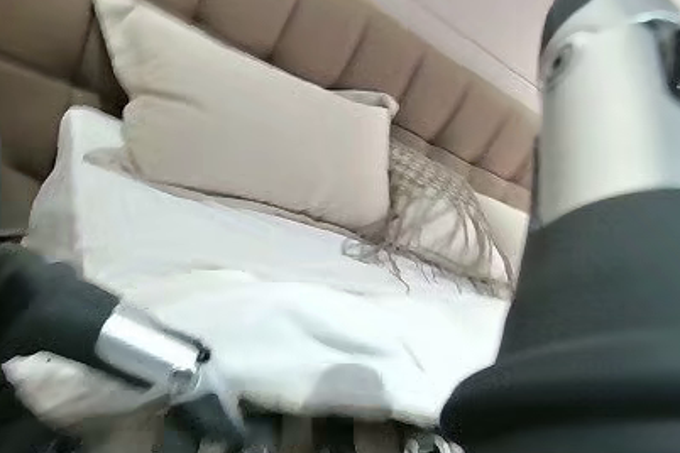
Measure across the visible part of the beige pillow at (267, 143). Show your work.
True size ~ 62.1 cm
Opposite edges: (115, 73), (388, 200)
Size in the image = sqrt((388 - 115)**2 + (200 - 73)**2) = 301 px
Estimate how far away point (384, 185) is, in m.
1.19
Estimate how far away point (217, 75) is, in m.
1.00
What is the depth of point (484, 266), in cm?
128.0
